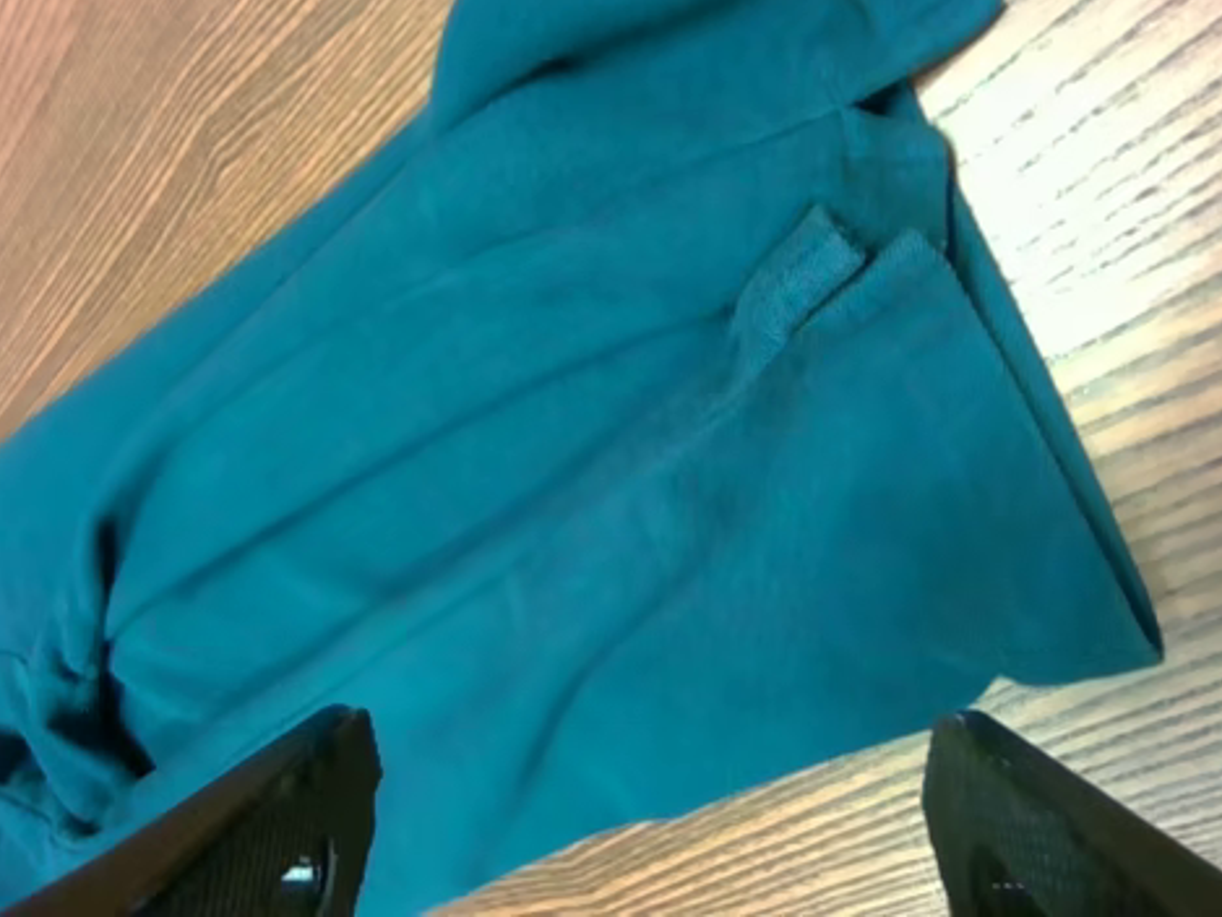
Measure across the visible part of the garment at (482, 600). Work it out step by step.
Actual size ≈ 22.7 cm
Edges: (342, 186), (565, 843)
Apparent size = √((565 - 342)² + (843 - 186)²) = 694 px
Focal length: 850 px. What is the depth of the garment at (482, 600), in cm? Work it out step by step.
Depth = focal length · actual size / apparent size = 850 · 22.7 / 694 = 27.8 cm
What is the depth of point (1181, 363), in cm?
18.3
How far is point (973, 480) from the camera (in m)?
0.202
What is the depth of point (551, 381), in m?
0.259
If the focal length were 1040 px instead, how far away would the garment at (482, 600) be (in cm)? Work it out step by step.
Depth = focal length · actual size / apparent size = 1040 · 22.7 / 694 = 34.0 cm
